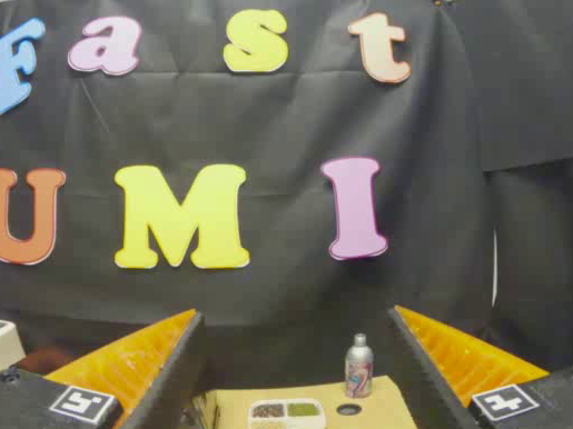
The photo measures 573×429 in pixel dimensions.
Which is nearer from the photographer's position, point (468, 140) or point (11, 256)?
point (11, 256)

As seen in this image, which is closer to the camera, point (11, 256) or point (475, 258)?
point (11, 256)

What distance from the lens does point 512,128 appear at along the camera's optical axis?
82.5 cm

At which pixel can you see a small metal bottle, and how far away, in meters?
[359,368], 0.733 meters

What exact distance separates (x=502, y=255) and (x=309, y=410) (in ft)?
2.294

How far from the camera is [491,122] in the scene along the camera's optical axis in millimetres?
904

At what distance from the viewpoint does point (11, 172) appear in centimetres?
76.8

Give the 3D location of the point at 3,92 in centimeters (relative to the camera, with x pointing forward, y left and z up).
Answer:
(75.1, 85.2, 37.7)

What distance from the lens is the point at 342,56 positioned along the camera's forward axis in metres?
0.924

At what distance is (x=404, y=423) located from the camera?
0.594 m

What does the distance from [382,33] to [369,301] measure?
0.903 m

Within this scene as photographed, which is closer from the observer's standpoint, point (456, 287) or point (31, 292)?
point (31, 292)

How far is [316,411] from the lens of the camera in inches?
26.61

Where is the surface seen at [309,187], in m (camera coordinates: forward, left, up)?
(0.906, -0.060, 0.078)

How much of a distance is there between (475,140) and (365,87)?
1.276 ft

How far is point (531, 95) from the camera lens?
2.436ft

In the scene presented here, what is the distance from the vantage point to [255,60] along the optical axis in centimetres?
89.3

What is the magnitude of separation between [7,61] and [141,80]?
495mm
